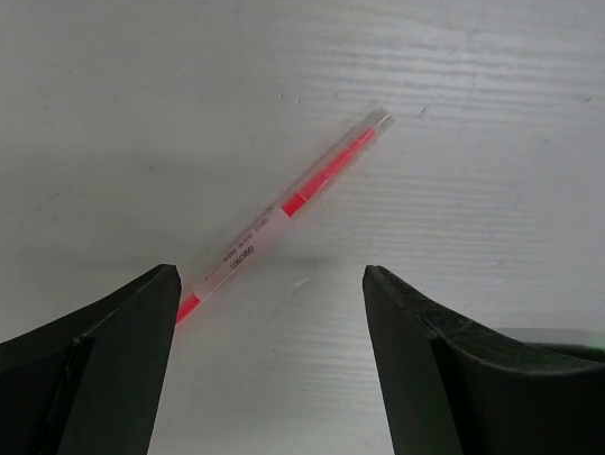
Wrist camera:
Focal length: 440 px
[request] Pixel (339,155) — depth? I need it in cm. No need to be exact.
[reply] 17
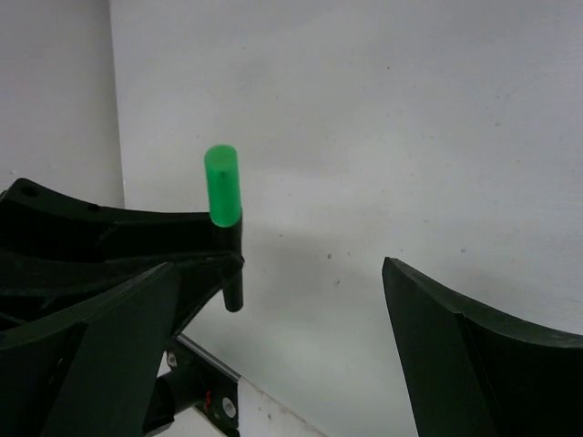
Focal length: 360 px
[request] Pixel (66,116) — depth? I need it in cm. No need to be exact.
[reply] 66
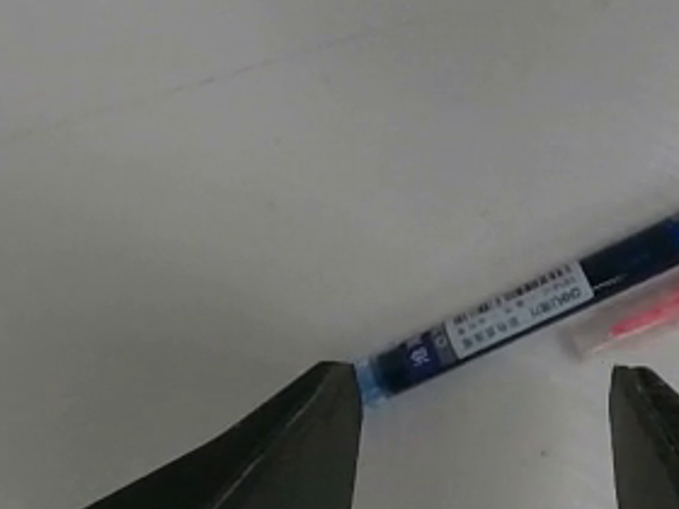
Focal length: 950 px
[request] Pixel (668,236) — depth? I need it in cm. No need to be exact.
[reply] 18
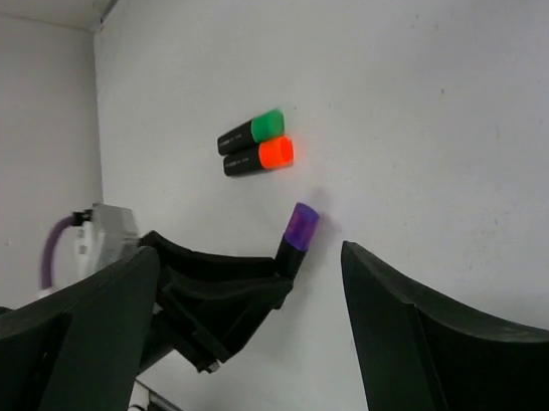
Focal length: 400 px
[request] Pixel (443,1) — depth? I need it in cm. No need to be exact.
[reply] 26
